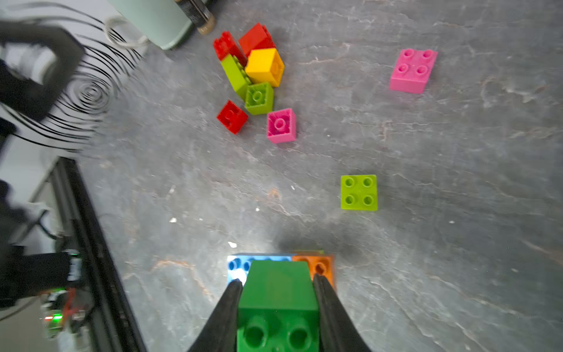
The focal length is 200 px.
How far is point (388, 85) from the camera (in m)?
0.220
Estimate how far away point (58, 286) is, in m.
0.336
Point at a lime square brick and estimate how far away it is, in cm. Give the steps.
Pixel: (358, 192)
Edges: (358, 175), (359, 210)
Apparent span = √((359 − 358)² + (210 − 175)²) = 35 px
Physical span ≈ 3.2 cm
Depth = focal length × physical span ÷ apparent span = 200 × 3.2 ÷ 35 = 18.3 cm
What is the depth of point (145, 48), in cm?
47.1
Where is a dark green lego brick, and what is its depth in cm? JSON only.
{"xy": [279, 292], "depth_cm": 8.3}
